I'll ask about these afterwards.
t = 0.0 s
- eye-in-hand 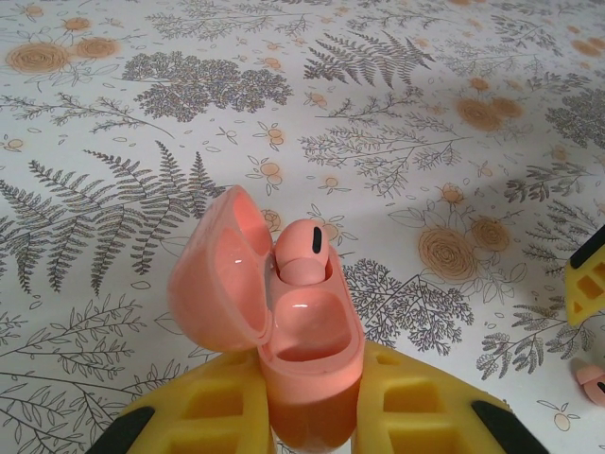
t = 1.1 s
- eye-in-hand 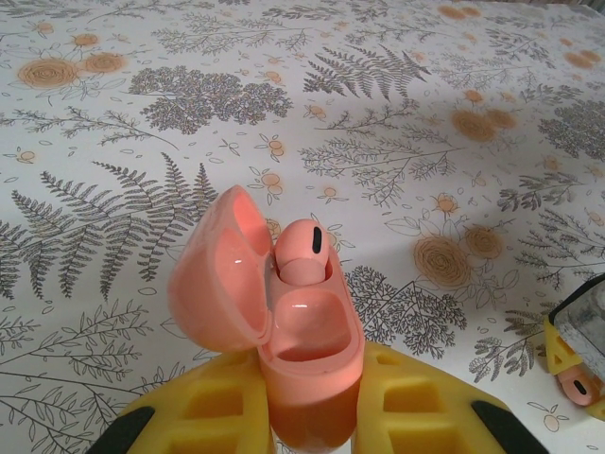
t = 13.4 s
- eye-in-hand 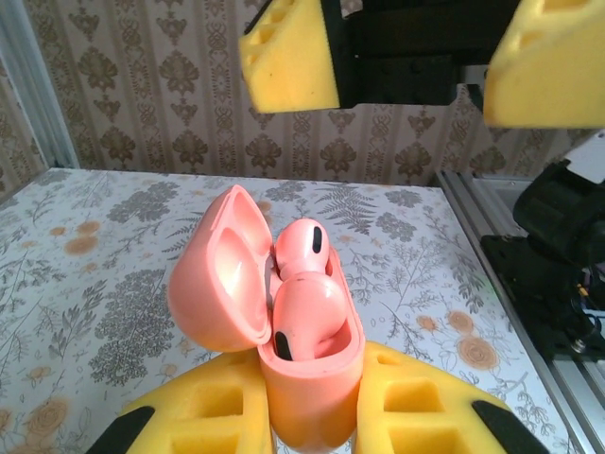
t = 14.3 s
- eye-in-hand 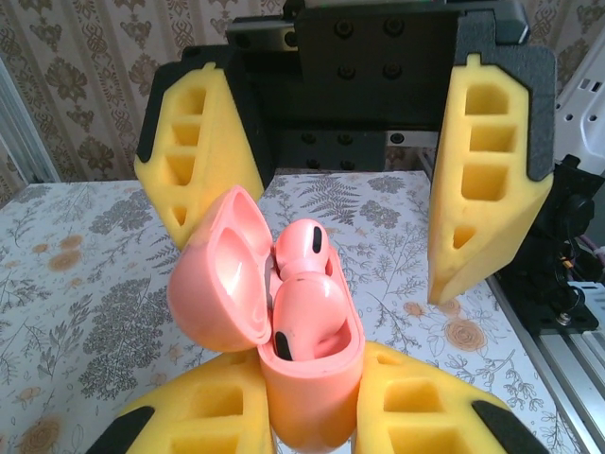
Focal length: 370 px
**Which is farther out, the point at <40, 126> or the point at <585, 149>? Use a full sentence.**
Comparing the point at <585, 149> and the point at <40, 126>, the more distant object is the point at <40, 126>.

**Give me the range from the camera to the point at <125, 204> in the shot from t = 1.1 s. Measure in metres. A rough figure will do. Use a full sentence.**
The estimated depth of the point at <125, 204> in the shot from t = 1.1 s from the camera is 0.23 m.

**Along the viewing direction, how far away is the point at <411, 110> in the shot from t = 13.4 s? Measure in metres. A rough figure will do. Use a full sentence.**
The distance from the camera to the point at <411, 110> in the shot from t = 13.4 s is 0.63 m.

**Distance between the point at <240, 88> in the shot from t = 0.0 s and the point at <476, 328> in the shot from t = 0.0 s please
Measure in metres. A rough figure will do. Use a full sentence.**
A straight line from the point at <240, 88> in the shot from t = 0.0 s to the point at <476, 328> in the shot from t = 0.0 s would be 0.24 m long.

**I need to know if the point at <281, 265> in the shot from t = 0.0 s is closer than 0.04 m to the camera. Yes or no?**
no

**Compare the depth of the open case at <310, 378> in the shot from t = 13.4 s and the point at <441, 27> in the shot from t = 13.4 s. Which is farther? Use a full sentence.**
Of the pair the open case at <310, 378> in the shot from t = 13.4 s and the point at <441, 27> in the shot from t = 13.4 s, the one farther out is the point at <441, 27> in the shot from t = 13.4 s.

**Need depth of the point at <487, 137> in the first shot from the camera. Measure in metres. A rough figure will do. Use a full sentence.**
The point at <487, 137> in the first shot sits 0.32 m from the camera.

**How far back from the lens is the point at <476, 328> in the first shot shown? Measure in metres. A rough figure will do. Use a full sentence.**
The point at <476, 328> in the first shot shown has a depth from the camera of 0.21 m.

